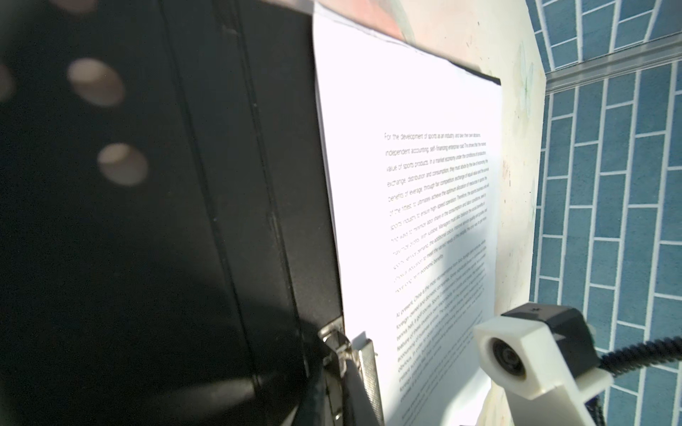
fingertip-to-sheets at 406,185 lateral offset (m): right by 0.04
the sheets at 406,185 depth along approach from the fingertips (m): 0.07
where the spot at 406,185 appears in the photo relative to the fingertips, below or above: above
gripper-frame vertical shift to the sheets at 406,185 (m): up by 0.05
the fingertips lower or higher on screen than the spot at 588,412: higher
